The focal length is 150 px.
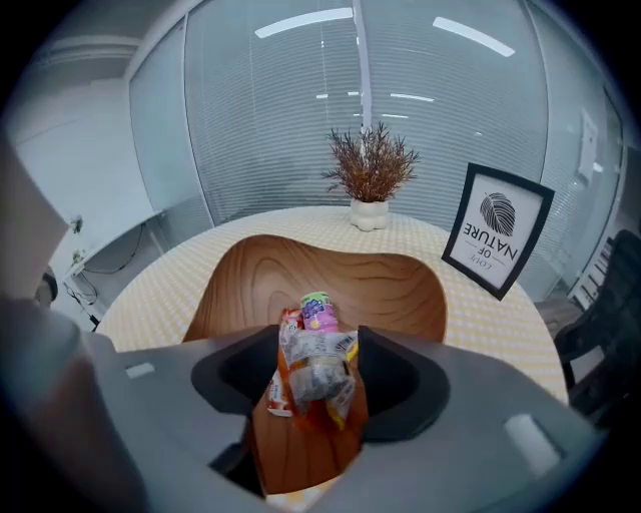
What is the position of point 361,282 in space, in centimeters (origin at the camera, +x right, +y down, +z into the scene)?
(5.4, 3.6, 18.9)

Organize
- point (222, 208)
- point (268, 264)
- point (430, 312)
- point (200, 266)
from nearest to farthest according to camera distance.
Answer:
point (430, 312) → point (268, 264) → point (200, 266) → point (222, 208)

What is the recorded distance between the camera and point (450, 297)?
0.198 metres

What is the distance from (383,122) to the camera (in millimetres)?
478

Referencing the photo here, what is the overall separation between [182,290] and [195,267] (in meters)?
0.082

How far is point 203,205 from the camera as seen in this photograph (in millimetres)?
953

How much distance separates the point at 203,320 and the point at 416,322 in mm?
212

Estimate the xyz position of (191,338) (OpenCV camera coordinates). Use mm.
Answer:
(-125, 83, 111)

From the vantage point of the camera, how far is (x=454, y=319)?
16.6 centimetres

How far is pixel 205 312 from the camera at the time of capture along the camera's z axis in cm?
14.0

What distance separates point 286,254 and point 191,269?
0.941 feet

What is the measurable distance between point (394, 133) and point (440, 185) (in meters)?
0.309

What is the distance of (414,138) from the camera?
1.565 ft

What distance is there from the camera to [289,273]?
21.7cm

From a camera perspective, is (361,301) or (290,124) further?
(290,124)

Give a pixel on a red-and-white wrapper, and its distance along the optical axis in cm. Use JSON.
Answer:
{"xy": [275, 388], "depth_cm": 10.4}

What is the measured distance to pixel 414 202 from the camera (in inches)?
24.44

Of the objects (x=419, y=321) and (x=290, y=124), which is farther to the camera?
(x=290, y=124)

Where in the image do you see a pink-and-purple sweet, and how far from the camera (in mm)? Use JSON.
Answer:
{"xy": [317, 312], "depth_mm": 158}

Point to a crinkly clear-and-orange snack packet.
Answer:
(315,373)

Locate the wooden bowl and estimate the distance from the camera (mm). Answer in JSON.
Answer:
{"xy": [331, 271], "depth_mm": 209}
